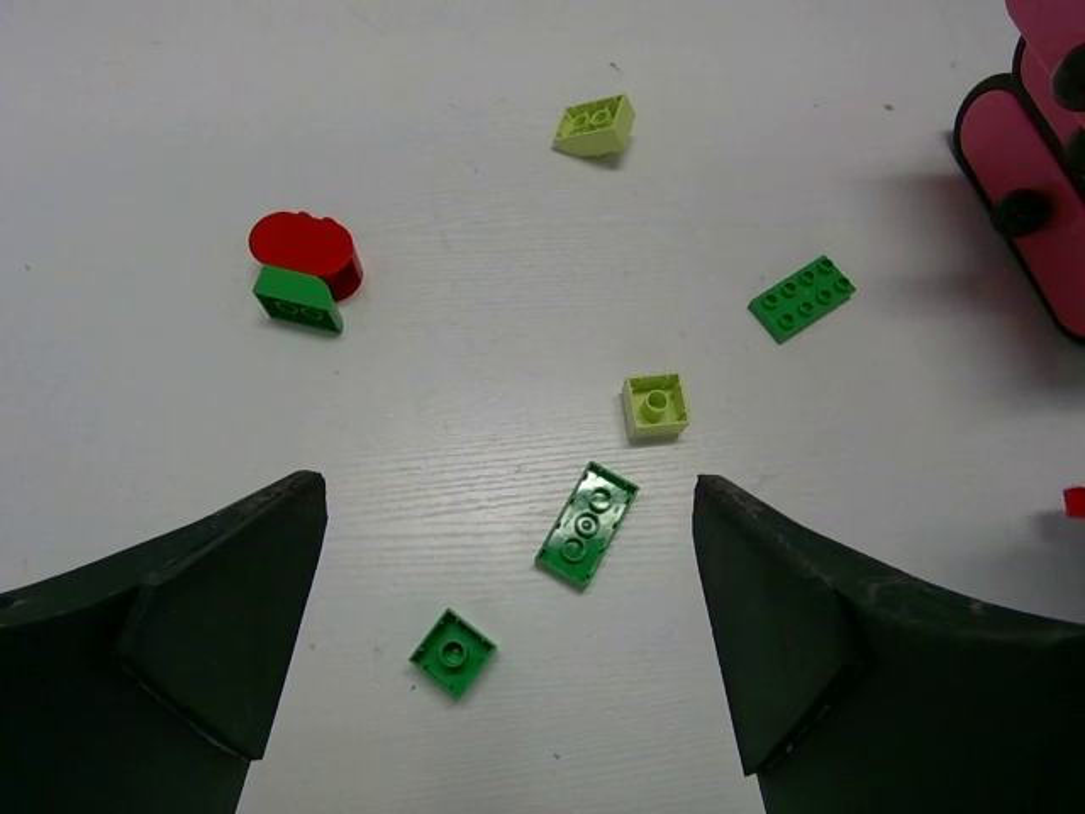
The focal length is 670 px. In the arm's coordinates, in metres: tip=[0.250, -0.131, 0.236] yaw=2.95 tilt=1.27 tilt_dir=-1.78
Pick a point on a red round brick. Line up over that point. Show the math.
Red round brick: pixel (295, 241)
Going straight down, the gripper lands at: (489, 603)
Error right in the picture ≈ -0.122 m
Error up in the picture ≈ 0.203 m
Picture right, in the arm's axes = (cos(yaw), sin(yaw)) = (cos(2.95), sin(2.95)) = (-0.982, 0.190)
Picture up, in the arm's axes = (-sin(yaw), cos(yaw)) = (-0.190, -0.982)
Move = error right * picture right + error up * picture up = -0.122 * (-0.982, 0.190) + 0.203 * (-0.190, -0.982) = (0.081, -0.223) m
New position = tip + move = (0.250, -0.131) + (0.081, -0.223) = (0.331, -0.354) m
Length of the move = sqrt(0.081^2 + (-0.223)^2) = 0.237 m
Already lined up (within 0.02 m)? 0.237 >= 0.02, so no
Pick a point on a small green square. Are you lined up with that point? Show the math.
Small green square: pixel (453, 652)
Going straight down, the gripper lands at: (489, 603)
Error right in the picture ≈ -0.018 m
Error up in the picture ≈ -0.025 m
Picture right, in the arm's axes = (cos(yaw), sin(yaw)) = (cos(2.95), sin(2.95)) = (-0.982, 0.190)
Picture up, in the arm's axes = (-sin(yaw), cos(yaw)) = (-0.190, -0.982)
Move = error right * picture right + error up * picture up = -0.018 * (-0.982, 0.190) + (-0.025) * (-0.190, -0.982) = (0.022, 0.021) m
New position = tip + move = (0.250, -0.131) + (0.022, 0.021) = (0.272, -0.110) m
Length of the move = sqrt(0.022^2 + 0.021^2) = 0.030 m
Lined up (within 0.02 m)? 0.030 >= 0.02, so no
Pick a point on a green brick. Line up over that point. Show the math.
Green brick: pixel (597, 507)
Going straight down, the gripper lands at: (489, 603)
Error right in the picture ≈ 0.058 m
Error up in the picture ≈ 0.051 m
Picture right, in the arm's axes = (cos(yaw), sin(yaw)) = (cos(2.95), sin(2.95)) = (-0.982, 0.190)
Picture up, in the arm's axes = (-sin(yaw), cos(yaw)) = (-0.190, -0.982)
Move = error right * picture right + error up * picture up = 0.058 * (-0.982, 0.190) + 0.051 * (-0.190, -0.982) = (-0.067, -0.039) m
New position = tip + move = (0.250, -0.131) + (-0.067, -0.039) = (0.183, -0.170) m
Length of the move = sqrt((-0.067)^2 + (-0.039)^2) = 0.078 m
Already lined up (within 0.02 m)? 0.078 >= 0.02, so no
